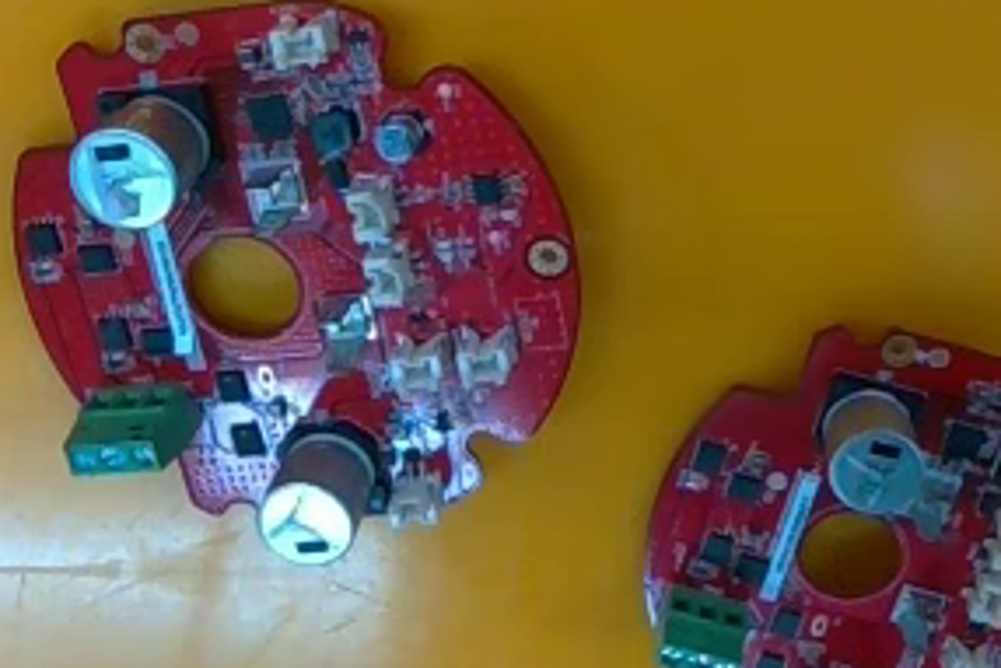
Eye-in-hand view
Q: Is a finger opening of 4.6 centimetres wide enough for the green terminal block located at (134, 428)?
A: yes
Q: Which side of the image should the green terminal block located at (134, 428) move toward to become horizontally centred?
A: right
